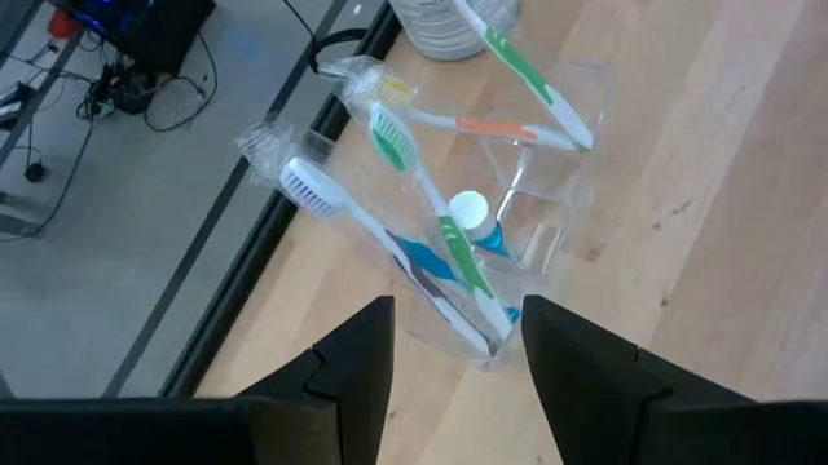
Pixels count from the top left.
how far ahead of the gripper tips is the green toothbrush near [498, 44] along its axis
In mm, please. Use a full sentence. Moving straight along its axis, the tool tip reaches the level of the green toothbrush near [498, 44] after 168mm.
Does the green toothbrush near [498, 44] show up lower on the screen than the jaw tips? No.
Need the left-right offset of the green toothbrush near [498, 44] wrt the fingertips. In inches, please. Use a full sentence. The lateral move that lines the hand up with the green toothbrush near [498, 44] is 1.4in right.
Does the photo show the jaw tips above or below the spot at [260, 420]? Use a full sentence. In the photo, the jaw tips are above the spot at [260, 420].
